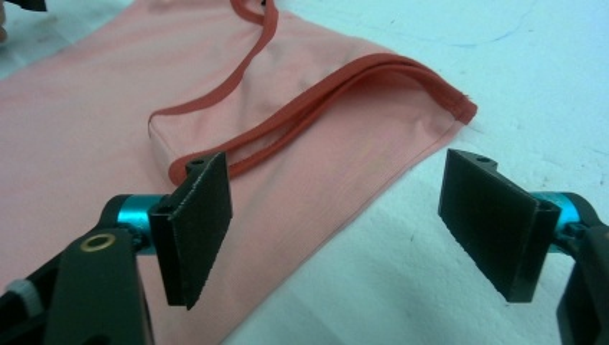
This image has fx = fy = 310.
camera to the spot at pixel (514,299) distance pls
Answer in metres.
0.071 metres

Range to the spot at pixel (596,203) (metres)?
0.119 metres

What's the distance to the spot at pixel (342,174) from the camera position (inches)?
5.6 inches

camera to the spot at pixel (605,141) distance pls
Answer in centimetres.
13.6 centimetres

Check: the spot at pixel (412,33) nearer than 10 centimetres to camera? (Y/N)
N

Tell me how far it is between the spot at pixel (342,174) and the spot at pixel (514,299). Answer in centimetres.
8.3 centimetres

